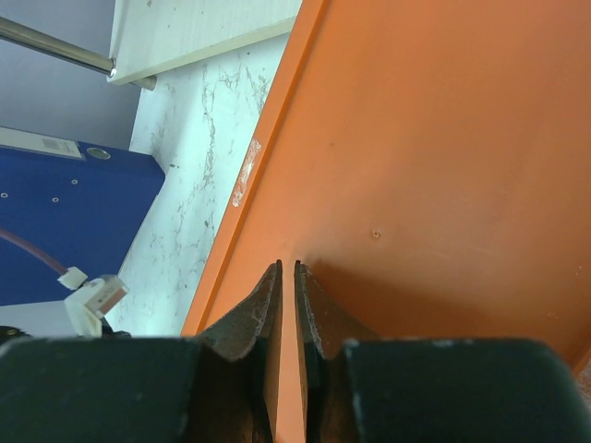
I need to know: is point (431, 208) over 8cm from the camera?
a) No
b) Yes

b)

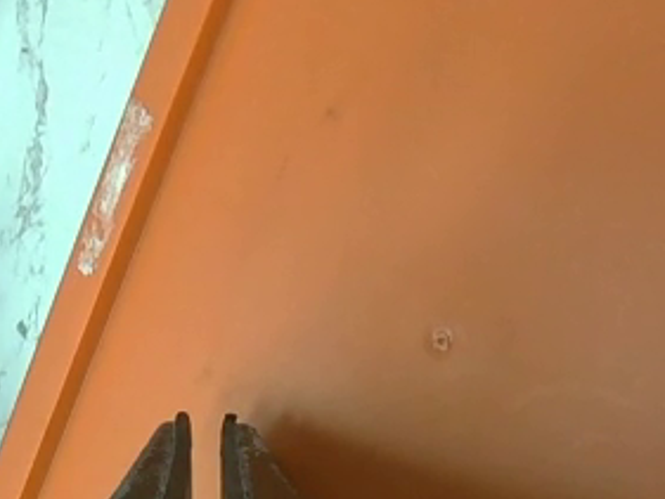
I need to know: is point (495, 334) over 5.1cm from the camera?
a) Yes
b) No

a)

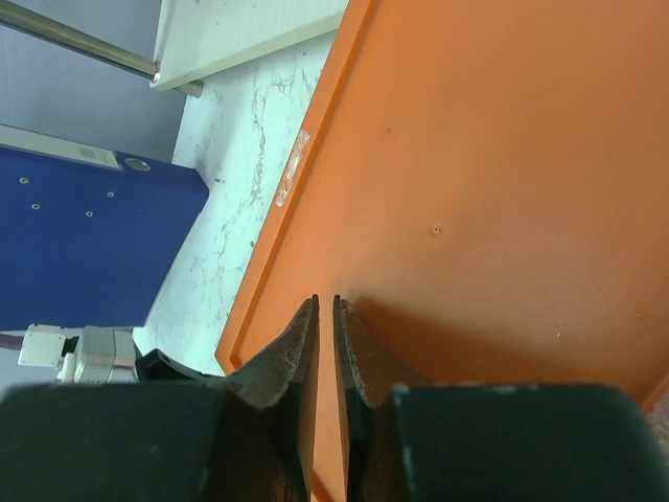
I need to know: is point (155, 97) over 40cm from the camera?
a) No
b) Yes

b)

